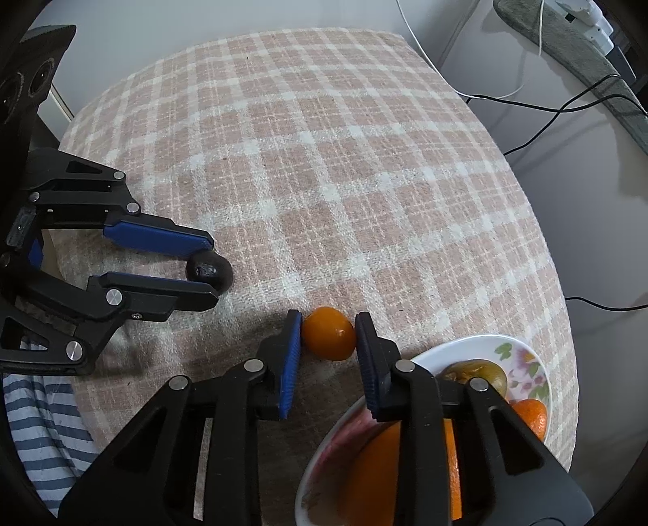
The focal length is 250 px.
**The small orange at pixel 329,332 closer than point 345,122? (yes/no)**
Yes.

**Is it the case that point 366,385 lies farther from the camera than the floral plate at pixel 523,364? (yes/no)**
No.

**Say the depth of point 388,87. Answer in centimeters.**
19.5cm or so.

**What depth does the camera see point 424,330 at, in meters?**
The camera is 0.136m from point 424,330.

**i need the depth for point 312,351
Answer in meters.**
It's 0.114m away.

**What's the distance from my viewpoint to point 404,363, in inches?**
Close to 3.1in.

